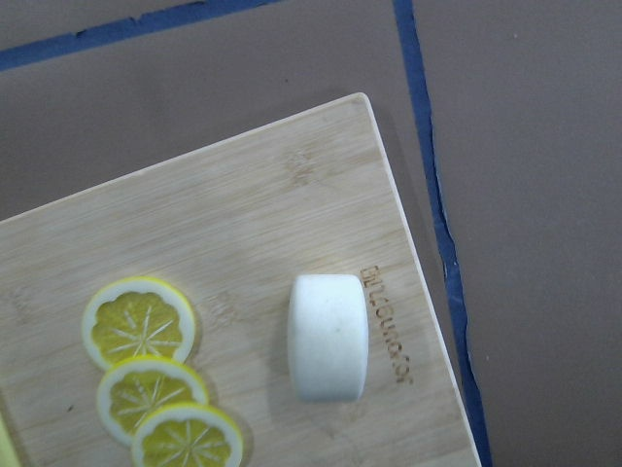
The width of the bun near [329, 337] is 3.7 cm.
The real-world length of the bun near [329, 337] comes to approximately 6.0 cm.
